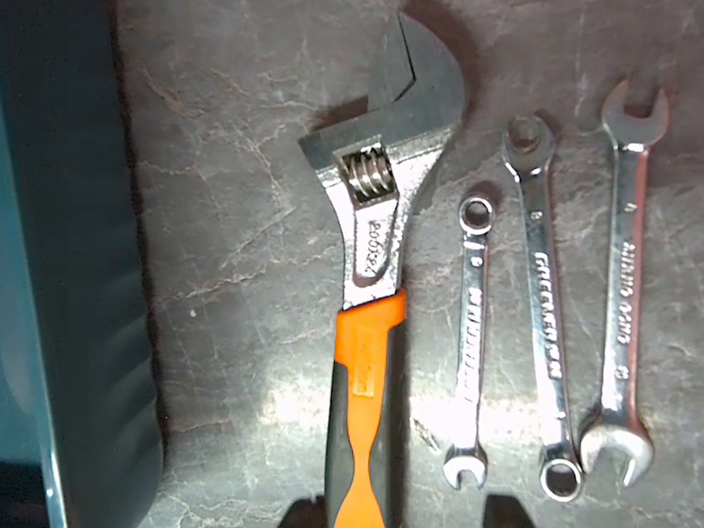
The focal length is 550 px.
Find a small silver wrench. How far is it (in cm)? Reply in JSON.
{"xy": [614, 427], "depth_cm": 18.0}
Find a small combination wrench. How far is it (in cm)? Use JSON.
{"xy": [463, 458], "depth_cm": 19.5}
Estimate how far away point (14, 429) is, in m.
0.23
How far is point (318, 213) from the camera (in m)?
0.19
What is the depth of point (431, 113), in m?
0.17
